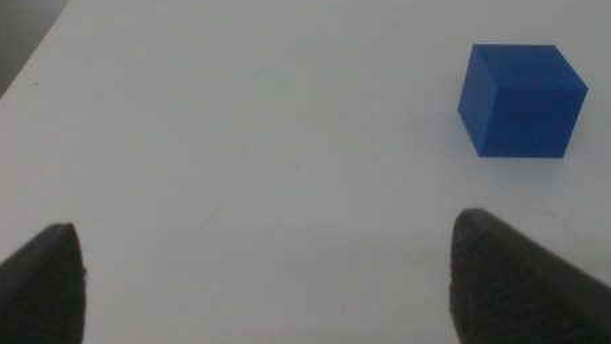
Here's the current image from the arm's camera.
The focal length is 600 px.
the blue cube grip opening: 73 millimetres
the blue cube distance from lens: 337 millimetres
